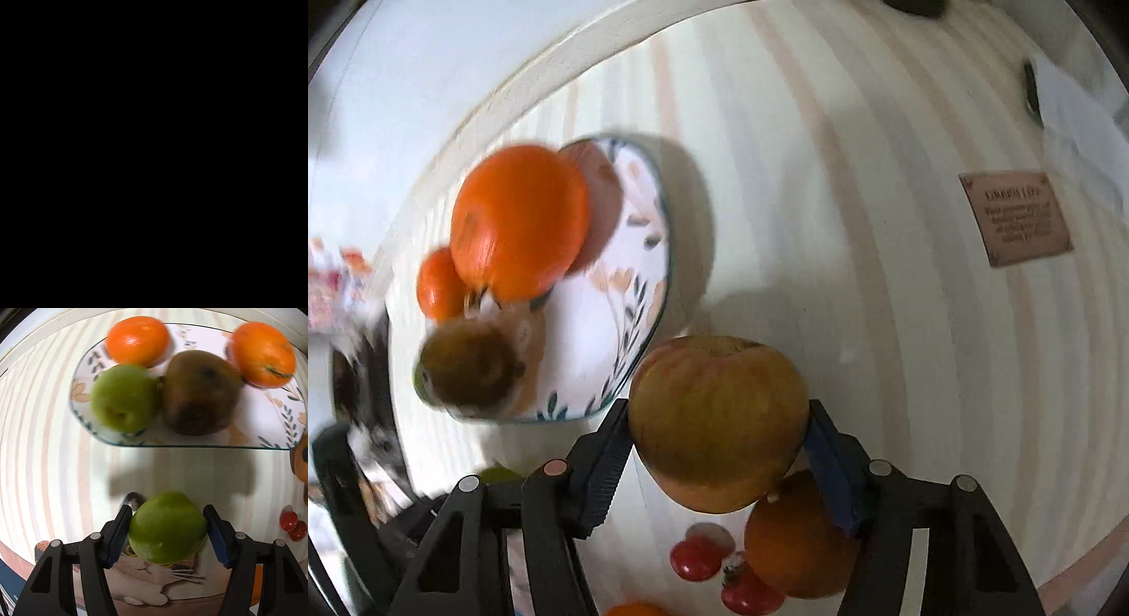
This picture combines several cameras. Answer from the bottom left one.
The brown kiwi-like fruit at (199, 393) lies at roughly 7 centimetres from the camera.
By my estimate, the floral plate at (282, 412) is 12 centimetres from the camera.
In this photo, of the surface at (153, 590) and the green apple at (124, 399), the more distant one is the surface at (153, 590).
In camera coordinates, the green fruit at (167, 527) has a depth of 8 centimetres.
In this photo, of the surface at (174, 461) and the surface at (163, 515), the one closer to the camera is the surface at (163, 515).
Along the camera's viewing axis, the surface at (71, 478) is 14 centimetres out.
The surface at (153, 590) lies at a distance from the surface at (163, 515) of about 13 centimetres.
Going straight from the brown kiwi-like fruit at (199, 393) to the floral plate at (282, 412) covers 14 centimetres.
